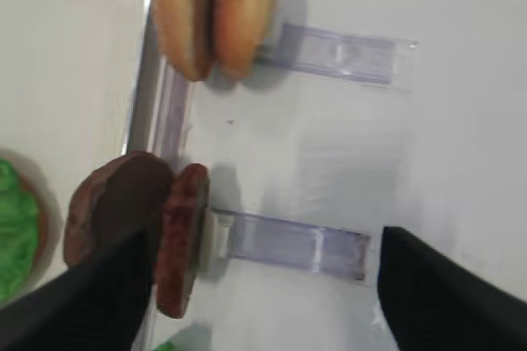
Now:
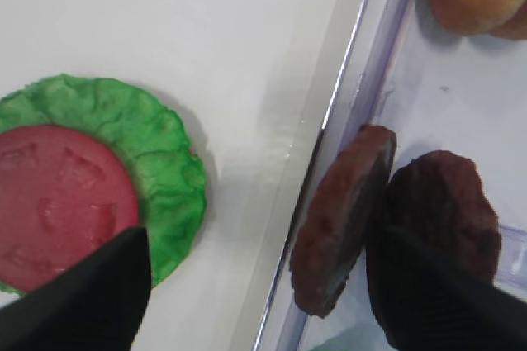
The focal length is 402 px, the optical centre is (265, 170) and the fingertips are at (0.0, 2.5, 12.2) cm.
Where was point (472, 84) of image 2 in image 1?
[251, 116]
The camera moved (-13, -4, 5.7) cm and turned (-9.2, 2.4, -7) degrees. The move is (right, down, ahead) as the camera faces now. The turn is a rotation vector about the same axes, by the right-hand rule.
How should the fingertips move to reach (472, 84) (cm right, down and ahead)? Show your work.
In image 1: (251, 116)
Lens distortion: small
Corrected for the turn = (251, 116) rotated by (9.2, -2.4, 7) degrees = (244, 46)
Shift in x = 244 - 472 = -228 px
Pixels from centre = 244 - 265 = -21 px
Depth = (focal length · move right - pixels from centre · move ahead) / shift = (402 · (-13) - (-21) · 5.7) / (-228) = (-5226 - (-119.7)) / (-228) = -5106.3 / (-228) = 22.4 cm
Right of the camera = (x - centre x) · depth / focal length = (472 - 265) · 22.4 / 402 = 11.5 cm
Down from the camera = (y - centre y) · depth / focal length = (84 - 170) · 22.4 / 402 = -4.8 cm
From the fingertips = (right, down, depth) - fingertips = (11.5, -4.8, 22.4) - (0.0, 2.5, 12.2) = (11.5, -7.3, 10.2) cm
Between the fingers? no
